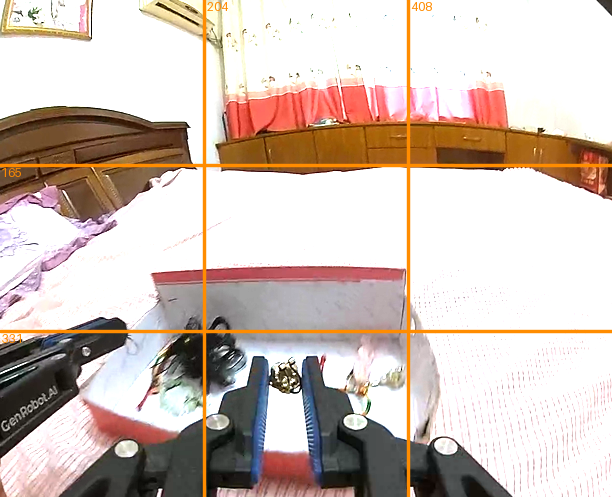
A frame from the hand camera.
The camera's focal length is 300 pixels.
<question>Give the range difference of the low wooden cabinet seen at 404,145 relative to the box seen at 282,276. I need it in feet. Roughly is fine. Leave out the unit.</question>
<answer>6</answer>
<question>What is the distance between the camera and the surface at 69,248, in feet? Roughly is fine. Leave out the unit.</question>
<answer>2</answer>
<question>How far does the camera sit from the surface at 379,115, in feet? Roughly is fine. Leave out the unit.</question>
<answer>7</answer>
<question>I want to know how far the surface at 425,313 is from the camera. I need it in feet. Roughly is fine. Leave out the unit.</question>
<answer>1</answer>
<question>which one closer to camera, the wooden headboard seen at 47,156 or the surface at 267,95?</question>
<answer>wooden headboard seen at 47,156</answer>
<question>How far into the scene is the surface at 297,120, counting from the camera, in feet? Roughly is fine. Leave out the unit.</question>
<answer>7</answer>
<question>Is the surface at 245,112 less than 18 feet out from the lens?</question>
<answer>Yes.</answer>
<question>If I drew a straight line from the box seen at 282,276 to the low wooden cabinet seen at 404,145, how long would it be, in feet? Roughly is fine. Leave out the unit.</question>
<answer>7</answer>
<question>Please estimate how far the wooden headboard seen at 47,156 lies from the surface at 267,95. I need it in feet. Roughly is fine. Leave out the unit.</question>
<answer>6</answer>
